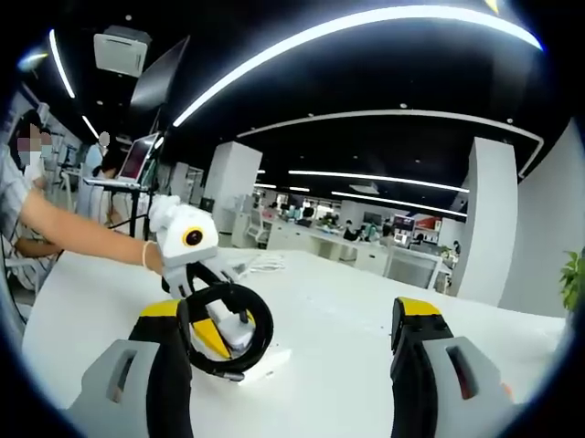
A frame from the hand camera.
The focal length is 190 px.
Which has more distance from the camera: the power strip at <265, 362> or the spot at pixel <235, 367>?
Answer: power strip at <265, 362>
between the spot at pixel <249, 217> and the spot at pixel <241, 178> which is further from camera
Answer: spot at pixel <241, 178>
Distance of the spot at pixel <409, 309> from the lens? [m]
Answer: 0.08
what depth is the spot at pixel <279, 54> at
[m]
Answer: 1.60
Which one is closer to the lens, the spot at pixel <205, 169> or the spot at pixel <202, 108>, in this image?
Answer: spot at pixel <202, 108>
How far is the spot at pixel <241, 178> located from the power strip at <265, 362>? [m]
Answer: 4.81
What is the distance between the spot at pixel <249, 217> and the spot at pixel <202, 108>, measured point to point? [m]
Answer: 2.69
